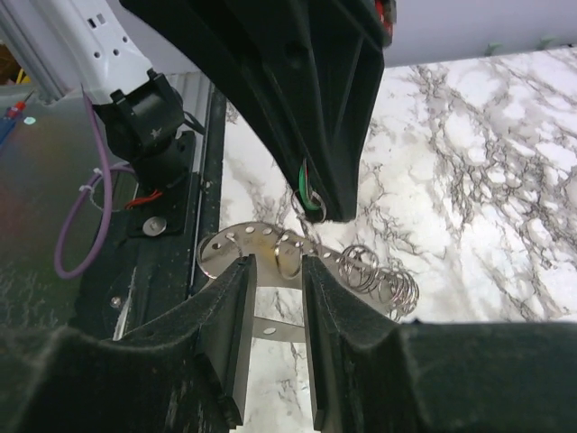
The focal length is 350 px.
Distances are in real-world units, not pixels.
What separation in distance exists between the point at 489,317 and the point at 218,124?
1.534 feet

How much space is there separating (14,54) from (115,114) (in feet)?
1.299

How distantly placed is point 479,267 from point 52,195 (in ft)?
1.828

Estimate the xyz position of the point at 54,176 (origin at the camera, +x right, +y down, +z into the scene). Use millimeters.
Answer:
(-352, -64, 520)

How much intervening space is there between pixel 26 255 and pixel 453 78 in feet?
2.266

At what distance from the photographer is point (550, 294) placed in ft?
1.145

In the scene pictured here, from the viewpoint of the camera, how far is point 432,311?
1.143ft

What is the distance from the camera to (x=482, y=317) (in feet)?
1.117

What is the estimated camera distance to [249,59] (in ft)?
0.420

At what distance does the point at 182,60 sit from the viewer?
667 millimetres

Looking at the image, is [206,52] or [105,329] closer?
[206,52]

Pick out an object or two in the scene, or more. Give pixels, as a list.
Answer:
- keyring (229, 248)

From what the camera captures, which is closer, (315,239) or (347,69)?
(347,69)

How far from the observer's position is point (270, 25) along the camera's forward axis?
0.362 feet

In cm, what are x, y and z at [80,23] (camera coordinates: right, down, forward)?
(-19.5, -18.1, 32.3)

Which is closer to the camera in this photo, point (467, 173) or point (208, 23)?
point (208, 23)

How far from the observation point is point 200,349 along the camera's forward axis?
2.60 inches

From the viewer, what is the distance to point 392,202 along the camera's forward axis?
440mm
